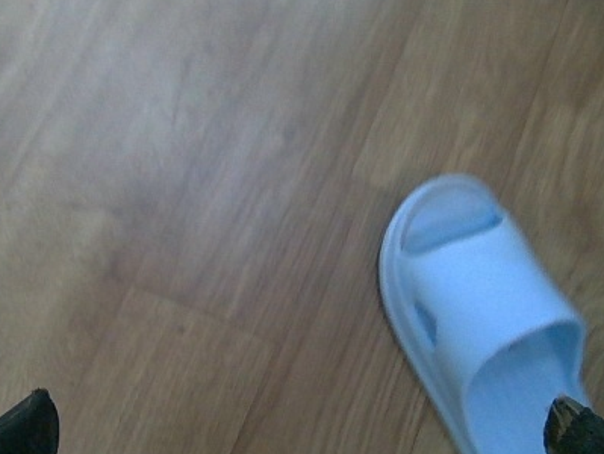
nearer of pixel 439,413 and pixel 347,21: Pixel 439,413
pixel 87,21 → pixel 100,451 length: 29.8 cm
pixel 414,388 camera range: 39.7 cm
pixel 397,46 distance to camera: 46.9 cm
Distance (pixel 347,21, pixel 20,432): 43.1 cm
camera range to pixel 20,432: 8.0 cm
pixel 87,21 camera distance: 43.4 cm
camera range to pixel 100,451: 35.5 cm
